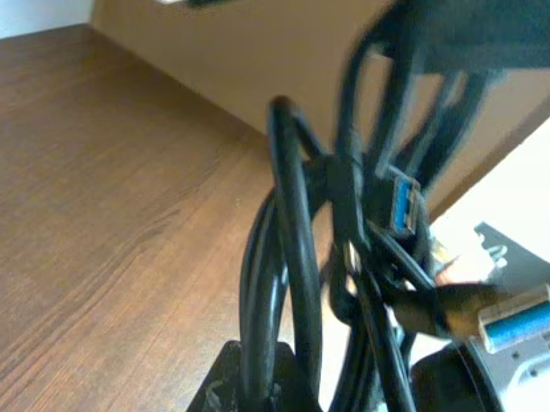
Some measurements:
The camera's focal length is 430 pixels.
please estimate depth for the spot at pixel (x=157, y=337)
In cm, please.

From the lens, the spot at pixel (x=157, y=337) is about 44.5 cm away.

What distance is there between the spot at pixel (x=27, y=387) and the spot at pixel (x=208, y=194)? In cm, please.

The spot at pixel (x=27, y=387) and the spot at pixel (x=208, y=194) are 38.0 cm apart.

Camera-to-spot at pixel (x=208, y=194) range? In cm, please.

The spot at pixel (x=208, y=194) is at a depth of 67.4 cm.

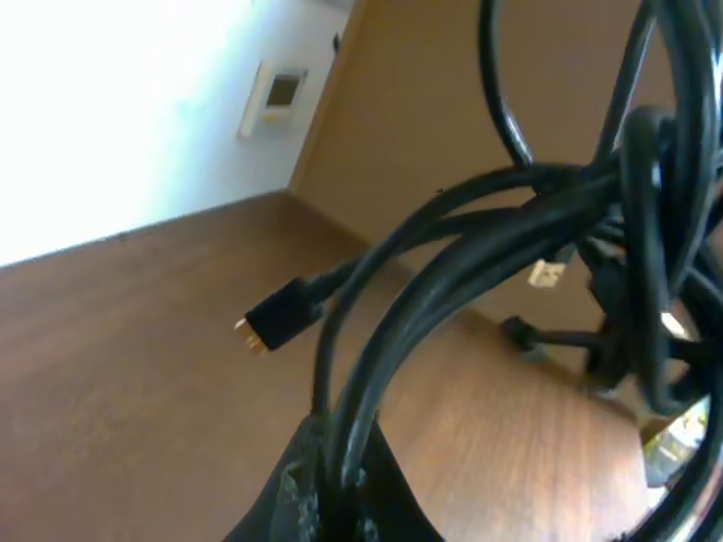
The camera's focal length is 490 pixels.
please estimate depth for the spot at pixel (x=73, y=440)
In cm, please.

From the lens, the spot at pixel (x=73, y=440) is about 41.0 cm away.

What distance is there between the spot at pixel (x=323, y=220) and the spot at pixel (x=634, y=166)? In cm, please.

The spot at pixel (x=323, y=220) and the spot at pixel (x=634, y=166) are 93.3 cm apart.

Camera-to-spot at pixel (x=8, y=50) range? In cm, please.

The spot at pixel (x=8, y=50) is at a depth of 42.2 cm.

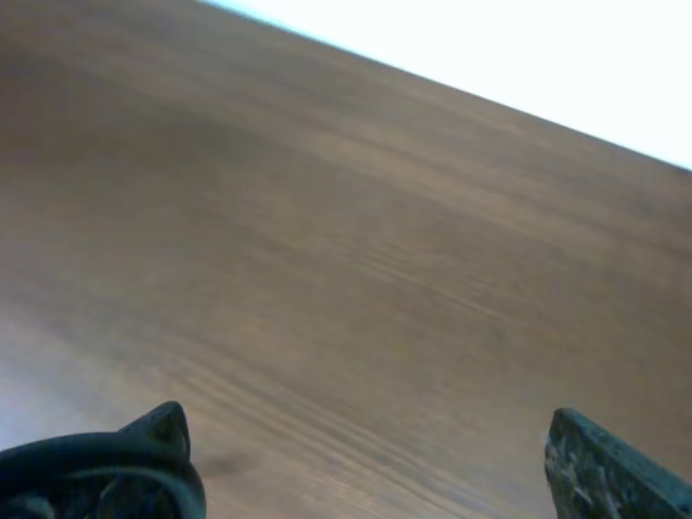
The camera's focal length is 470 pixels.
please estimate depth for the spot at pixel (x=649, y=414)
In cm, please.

From the lens, the spot at pixel (x=649, y=414) is about 40.7 cm away.

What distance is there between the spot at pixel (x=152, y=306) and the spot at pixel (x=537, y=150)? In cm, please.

The spot at pixel (x=152, y=306) and the spot at pixel (x=537, y=150) are 43.3 cm apart.

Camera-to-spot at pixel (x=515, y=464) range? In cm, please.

The spot at pixel (x=515, y=464) is at a depth of 39.8 cm.

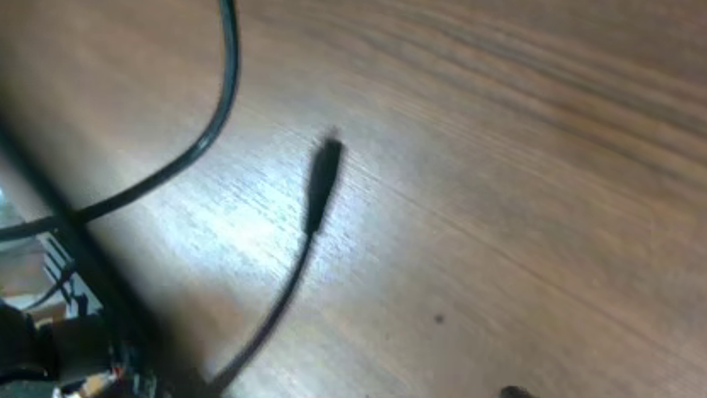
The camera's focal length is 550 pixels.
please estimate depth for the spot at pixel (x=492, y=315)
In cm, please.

From the lens, the spot at pixel (x=492, y=315) is about 29.3 cm away.

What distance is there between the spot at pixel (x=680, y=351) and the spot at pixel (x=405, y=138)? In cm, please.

The spot at pixel (x=680, y=351) and the spot at pixel (x=405, y=138) are 16.8 cm apart.

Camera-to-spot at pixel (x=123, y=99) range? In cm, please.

The spot at pixel (x=123, y=99) is at a depth of 54.6 cm.

